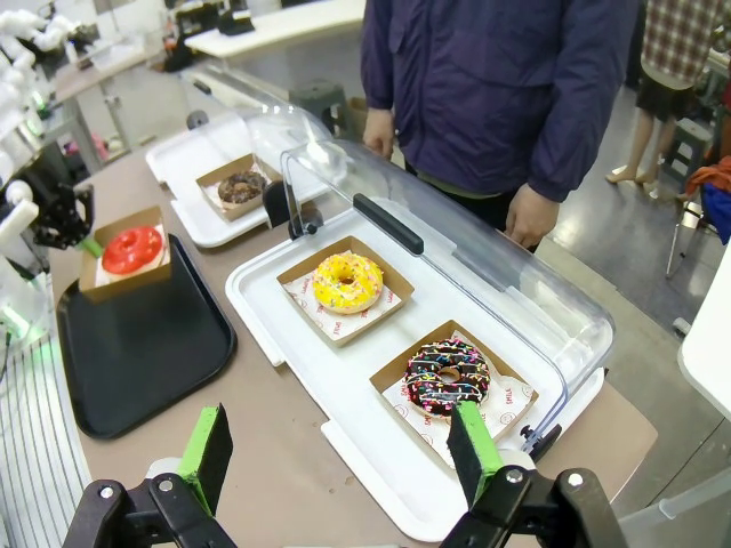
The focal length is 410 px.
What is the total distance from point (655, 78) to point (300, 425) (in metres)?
2.06

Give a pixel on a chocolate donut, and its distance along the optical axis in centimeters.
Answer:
[242,186], 71.3 centimeters

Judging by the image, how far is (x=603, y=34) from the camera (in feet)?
1.29

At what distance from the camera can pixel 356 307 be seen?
1.701ft

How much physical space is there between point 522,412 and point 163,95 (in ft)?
9.25

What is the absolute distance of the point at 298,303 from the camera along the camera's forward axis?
1.767 ft

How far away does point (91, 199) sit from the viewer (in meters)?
0.49

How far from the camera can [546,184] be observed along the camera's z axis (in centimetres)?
53.0

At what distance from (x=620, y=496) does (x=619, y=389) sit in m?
0.40

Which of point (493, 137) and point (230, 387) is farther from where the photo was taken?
point (493, 137)

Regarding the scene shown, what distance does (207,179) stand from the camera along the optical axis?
0.76m

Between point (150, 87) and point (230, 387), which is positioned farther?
point (150, 87)

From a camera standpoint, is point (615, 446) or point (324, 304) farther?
point (324, 304)

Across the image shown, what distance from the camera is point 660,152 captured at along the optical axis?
1.76m

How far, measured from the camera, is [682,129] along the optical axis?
1989mm

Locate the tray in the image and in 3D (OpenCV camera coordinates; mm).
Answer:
(143, 343), at (-324, 89, 537)

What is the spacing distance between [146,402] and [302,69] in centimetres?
215.9

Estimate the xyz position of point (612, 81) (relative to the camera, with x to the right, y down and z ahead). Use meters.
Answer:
(0.326, -0.265, 0.431)

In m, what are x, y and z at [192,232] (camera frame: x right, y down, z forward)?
(-0.294, -0.084, 0.654)
